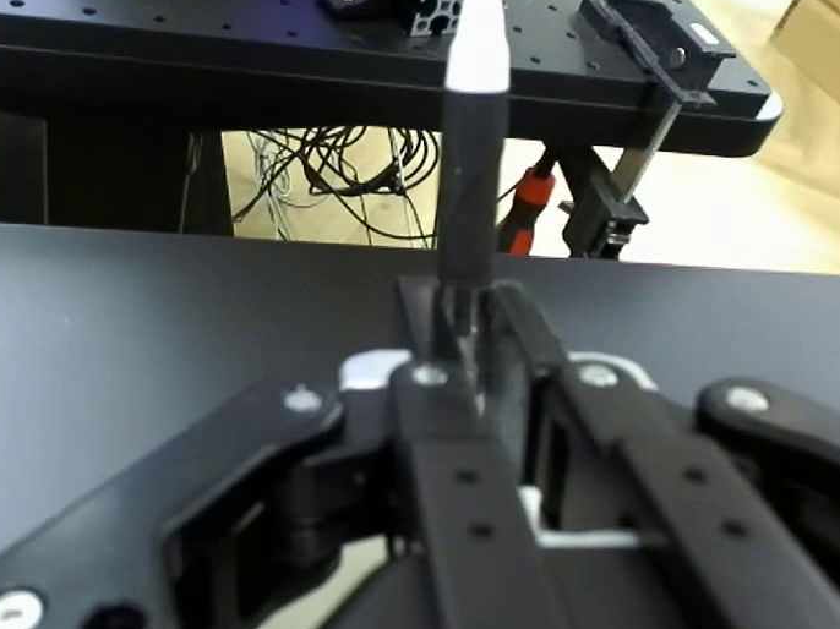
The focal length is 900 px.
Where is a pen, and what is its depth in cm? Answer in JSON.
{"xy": [472, 162], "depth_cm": 15.8}
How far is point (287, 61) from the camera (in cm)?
40.7
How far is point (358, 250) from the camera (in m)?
0.409
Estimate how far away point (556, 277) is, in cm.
42.0
